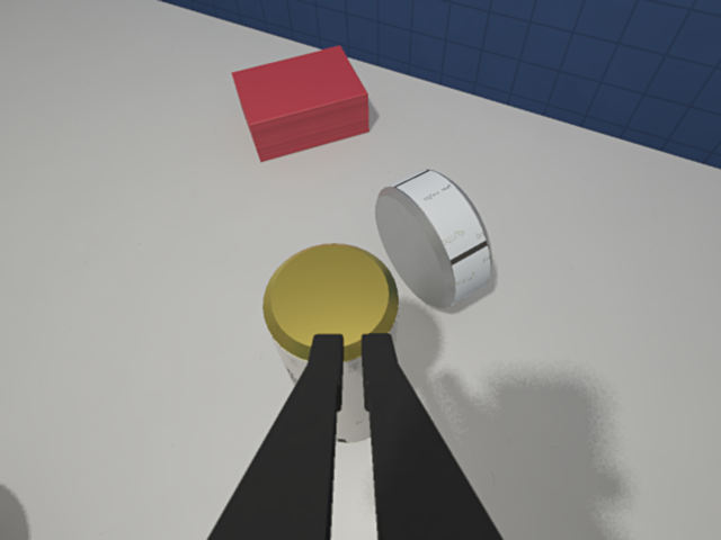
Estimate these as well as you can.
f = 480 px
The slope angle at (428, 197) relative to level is 2°.
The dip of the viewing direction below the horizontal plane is 58°.
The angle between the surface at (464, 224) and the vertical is 59°.
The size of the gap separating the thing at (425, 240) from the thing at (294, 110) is 4.2 in.
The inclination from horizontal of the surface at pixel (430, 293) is 90°.
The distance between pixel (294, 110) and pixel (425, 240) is 7.0 in.
